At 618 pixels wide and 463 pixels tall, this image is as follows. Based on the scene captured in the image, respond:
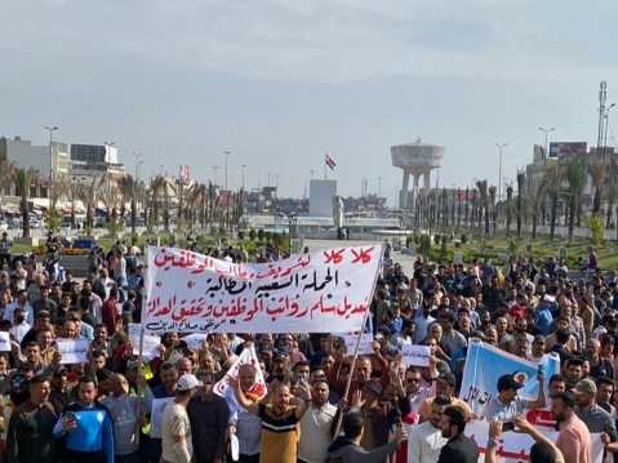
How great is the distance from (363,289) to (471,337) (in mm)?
3471

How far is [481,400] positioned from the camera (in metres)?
9.25

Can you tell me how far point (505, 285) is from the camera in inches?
866

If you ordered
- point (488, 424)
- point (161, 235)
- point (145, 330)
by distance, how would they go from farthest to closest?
1. point (161, 235)
2. point (145, 330)
3. point (488, 424)

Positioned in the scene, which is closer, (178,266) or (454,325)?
(178,266)

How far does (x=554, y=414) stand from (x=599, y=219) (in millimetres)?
44428

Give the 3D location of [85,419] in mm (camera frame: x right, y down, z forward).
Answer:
(-1674, 1413, 8176)

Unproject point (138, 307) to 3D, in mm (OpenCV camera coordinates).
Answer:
(-2791, 1248, 17883)

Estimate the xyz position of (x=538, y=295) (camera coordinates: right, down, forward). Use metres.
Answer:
(4.12, 1.16, 19.79)

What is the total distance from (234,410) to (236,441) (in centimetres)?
31

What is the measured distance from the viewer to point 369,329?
569 inches

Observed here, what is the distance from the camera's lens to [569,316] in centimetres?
1477

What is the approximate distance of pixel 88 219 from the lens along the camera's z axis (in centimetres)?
6162

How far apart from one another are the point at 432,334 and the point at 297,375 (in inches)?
133

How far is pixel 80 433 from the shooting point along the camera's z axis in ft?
26.7

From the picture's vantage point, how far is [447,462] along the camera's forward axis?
7.13 meters

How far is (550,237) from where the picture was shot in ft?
243

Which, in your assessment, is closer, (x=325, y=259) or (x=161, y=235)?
(x=325, y=259)

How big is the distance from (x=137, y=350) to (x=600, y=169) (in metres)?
63.9

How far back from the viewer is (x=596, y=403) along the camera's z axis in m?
9.26

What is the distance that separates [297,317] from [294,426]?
147cm

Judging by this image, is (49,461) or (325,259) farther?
(325,259)

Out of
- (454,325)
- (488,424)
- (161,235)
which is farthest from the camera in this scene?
(161,235)
